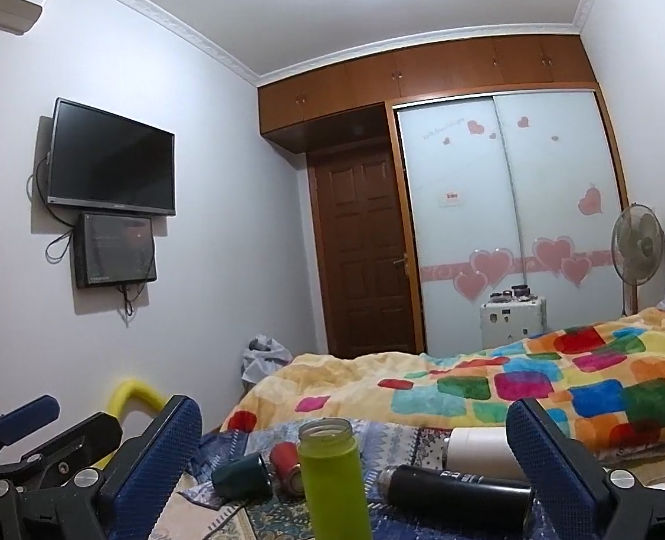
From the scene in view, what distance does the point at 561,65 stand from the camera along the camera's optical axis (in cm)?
190.2

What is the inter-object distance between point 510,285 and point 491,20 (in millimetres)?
1896

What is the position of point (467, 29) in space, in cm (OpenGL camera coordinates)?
(94.2, 178.0, -210.2)

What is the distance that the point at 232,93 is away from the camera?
2.382 m

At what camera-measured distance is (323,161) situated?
324.0 cm

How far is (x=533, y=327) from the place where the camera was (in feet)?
5.647

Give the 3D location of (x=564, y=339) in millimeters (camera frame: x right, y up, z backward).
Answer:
(805, -228, -1064)

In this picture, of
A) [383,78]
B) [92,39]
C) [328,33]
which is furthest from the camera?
[383,78]

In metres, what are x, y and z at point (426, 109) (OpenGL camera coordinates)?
(0.634, 1.128, -2.312)

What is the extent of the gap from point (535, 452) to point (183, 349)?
1825 millimetres

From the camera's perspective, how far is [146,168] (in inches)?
58.59

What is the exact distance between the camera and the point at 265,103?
271.3 cm

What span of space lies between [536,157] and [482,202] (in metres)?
0.497

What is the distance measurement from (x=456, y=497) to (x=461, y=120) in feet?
7.838

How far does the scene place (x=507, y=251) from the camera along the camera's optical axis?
7.008 ft

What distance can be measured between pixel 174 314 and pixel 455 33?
2582mm

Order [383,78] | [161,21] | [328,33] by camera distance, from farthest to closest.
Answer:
[383,78] > [328,33] > [161,21]

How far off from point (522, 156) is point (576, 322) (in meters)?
1.131

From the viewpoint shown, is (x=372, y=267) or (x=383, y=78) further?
(x=372, y=267)

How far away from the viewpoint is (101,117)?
1234 millimetres

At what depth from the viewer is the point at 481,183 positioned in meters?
2.194

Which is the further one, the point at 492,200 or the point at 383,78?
the point at 383,78

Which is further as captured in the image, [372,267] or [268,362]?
[372,267]
